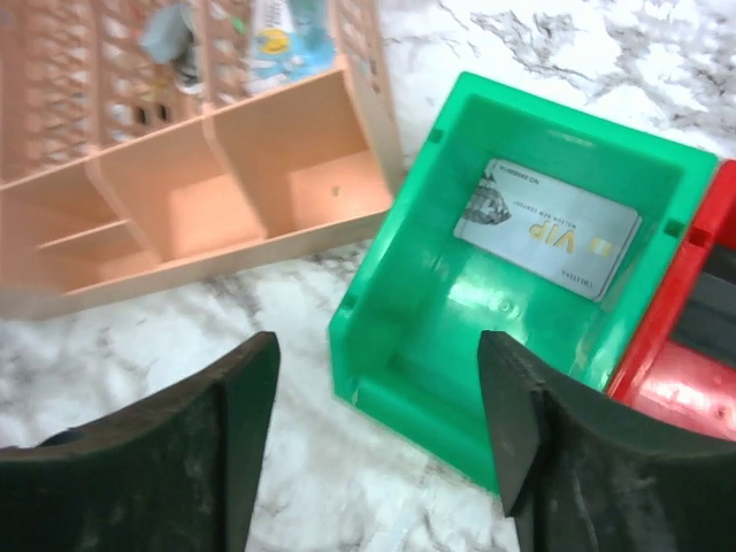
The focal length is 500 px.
[request] depth from camera for the green plastic bin at [418, 288]
(Unit: cm) Roughly is fine.
[reply] 29cm
[request] I'd like the distance from the camera to the spot at pixel [487, 289]. (Unit: cm) Roughly is fine.
[reply] 29cm
[request] Let me check the distance from the spot at pixel [626, 397] to the green plastic bin at [418, 288]. (Unit: cm) Roughly is fine.
[reply] 13cm
